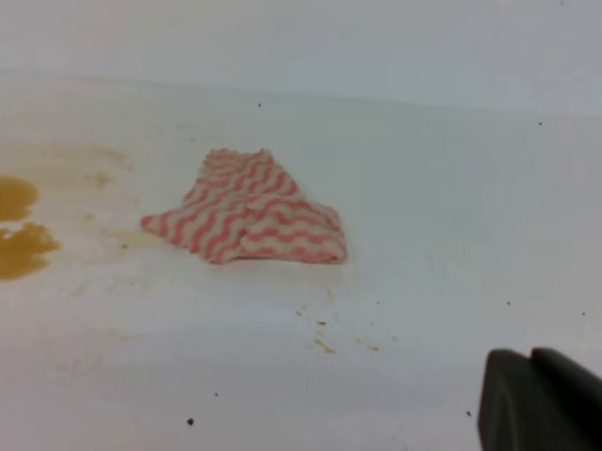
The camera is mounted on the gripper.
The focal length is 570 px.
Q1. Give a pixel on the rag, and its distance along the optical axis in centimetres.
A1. (250,209), 41.1 centimetres

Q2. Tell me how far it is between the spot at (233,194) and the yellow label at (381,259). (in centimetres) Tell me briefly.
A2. I don't see any yellow label in this image.

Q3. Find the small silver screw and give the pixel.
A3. I don't see a small silver screw.

